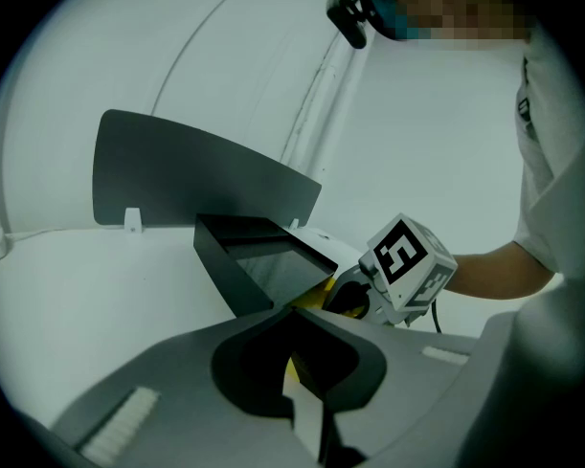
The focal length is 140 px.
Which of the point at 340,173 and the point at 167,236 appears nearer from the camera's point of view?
the point at 167,236

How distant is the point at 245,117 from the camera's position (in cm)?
41.4

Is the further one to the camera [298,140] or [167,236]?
[298,140]

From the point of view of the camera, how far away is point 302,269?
0.265 m

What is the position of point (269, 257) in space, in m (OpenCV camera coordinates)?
(-0.042, 0.044, 0.260)

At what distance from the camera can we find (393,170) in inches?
26.88

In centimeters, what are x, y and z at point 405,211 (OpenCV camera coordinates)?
(62.1, -12.3, 67.3)

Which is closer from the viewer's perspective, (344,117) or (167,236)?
(167,236)

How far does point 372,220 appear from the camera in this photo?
77.7 centimetres

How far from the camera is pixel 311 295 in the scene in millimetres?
279

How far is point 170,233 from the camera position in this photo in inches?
11.79

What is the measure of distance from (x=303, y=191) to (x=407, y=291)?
22.77 inches

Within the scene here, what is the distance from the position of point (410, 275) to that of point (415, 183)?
0.827 m

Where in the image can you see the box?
(244, 269)

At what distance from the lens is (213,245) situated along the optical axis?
0.216 metres

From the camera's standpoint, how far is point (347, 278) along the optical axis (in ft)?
0.720

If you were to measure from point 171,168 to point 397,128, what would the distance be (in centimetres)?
107.8

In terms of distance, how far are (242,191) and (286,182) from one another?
183mm
